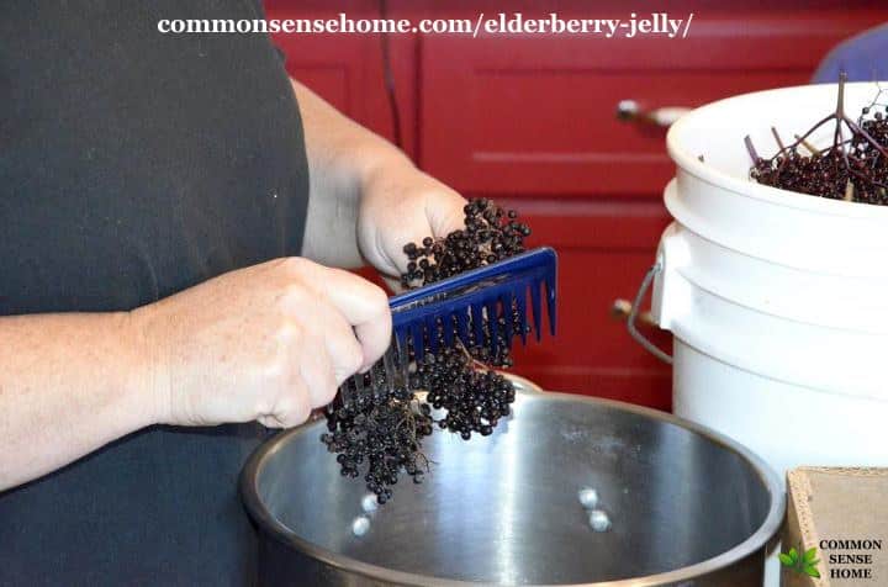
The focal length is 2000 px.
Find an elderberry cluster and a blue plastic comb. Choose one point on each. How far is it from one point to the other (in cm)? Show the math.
Elderberry cluster: pixel (434, 374), depth ≈ 101.8 cm
Blue plastic comb: pixel (466, 313), depth ≈ 101.9 cm
Difference in the image plane ≈ 3.5 cm
Depth difference = 101.9 − 101.8 = 0.1 cm
Total distance = √(difference in the image plane² + depth difference²) = √(3.5² + 0.1²) = 3.5 cm
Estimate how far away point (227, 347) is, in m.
0.964
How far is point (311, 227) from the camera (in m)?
1.286
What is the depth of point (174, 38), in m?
1.101
